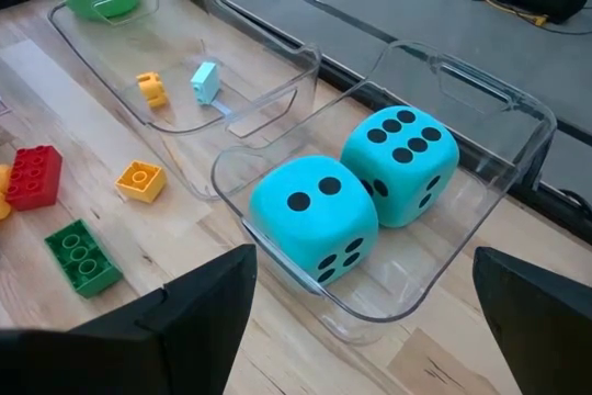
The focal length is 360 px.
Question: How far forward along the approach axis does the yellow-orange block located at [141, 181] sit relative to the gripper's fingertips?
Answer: 23.1 cm.

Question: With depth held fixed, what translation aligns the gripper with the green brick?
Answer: 21.7 cm to the left, 10.6 cm down.

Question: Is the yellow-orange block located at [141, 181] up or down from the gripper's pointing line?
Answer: Down.

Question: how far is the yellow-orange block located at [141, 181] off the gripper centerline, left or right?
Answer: 19.7 cm to the left.

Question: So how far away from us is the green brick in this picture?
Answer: 29.9 cm.

